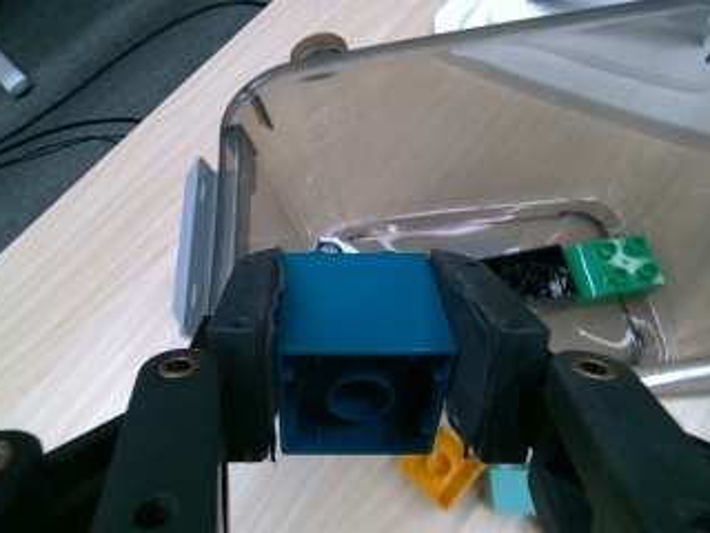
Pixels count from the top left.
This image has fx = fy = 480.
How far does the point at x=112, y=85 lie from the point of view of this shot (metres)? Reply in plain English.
Close to 1.376 meters.

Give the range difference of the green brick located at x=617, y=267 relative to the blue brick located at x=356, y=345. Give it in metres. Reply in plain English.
The green brick located at x=617, y=267 is 0.194 meters farther back.

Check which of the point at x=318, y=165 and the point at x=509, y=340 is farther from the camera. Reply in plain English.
The point at x=318, y=165, I'd say.

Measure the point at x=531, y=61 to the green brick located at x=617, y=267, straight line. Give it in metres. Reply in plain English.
They're about 0.123 meters apart.

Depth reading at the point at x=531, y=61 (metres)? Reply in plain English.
Close to 0.235 meters.

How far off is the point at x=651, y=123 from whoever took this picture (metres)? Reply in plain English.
Around 0.335 meters.

